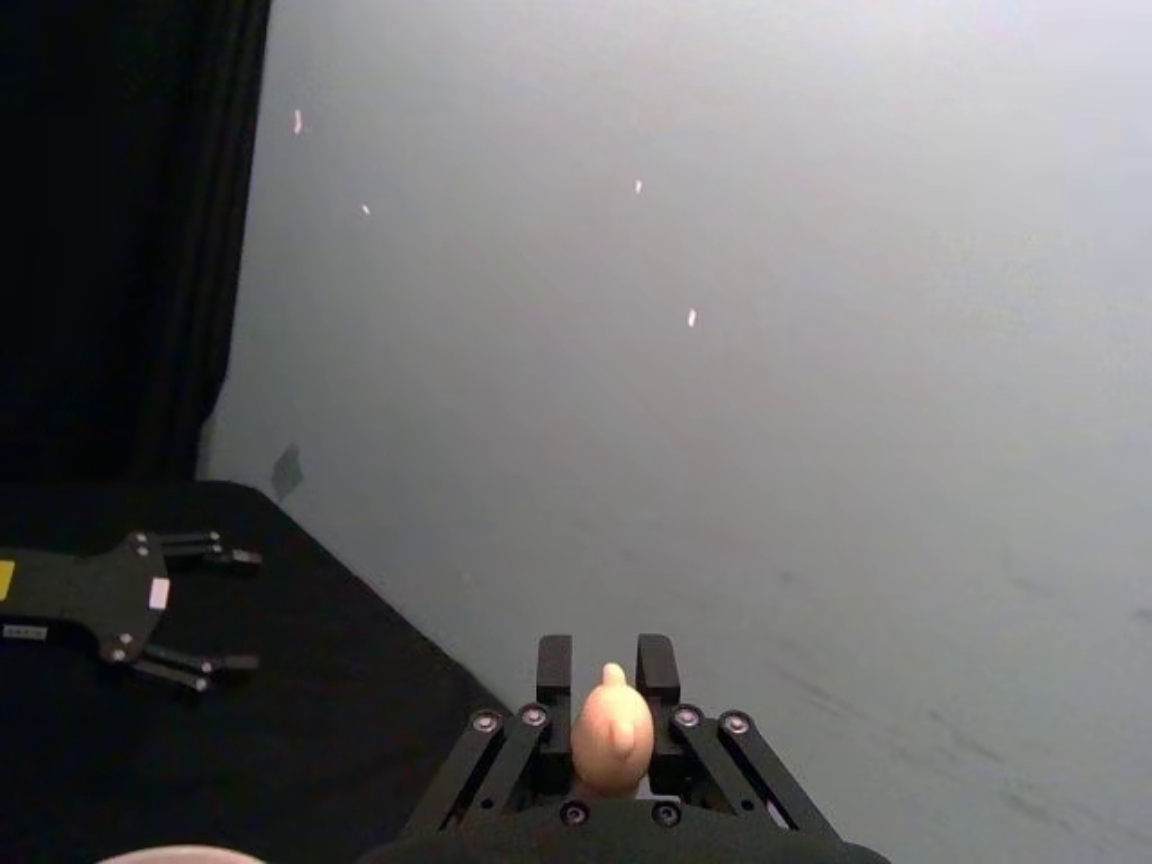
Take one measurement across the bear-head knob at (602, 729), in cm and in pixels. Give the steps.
Physical size: about 1.5 cm
Opposite edges: (573, 729), (654, 729)
Size in pixels = 654 - 573 = 81 px
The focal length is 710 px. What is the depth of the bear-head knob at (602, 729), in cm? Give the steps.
Distance from the camera = focal length * physical size / size in pixels = 710 * 1.5 / 81 = 13.1 cm
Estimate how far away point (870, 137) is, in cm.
43.1
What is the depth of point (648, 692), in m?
0.145
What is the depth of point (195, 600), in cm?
63.0
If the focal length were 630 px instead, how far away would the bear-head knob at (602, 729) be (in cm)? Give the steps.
Distance from the camera = focal length * physical size / size in pixels = 630 * 1.5 / 81 = 11.7 cm
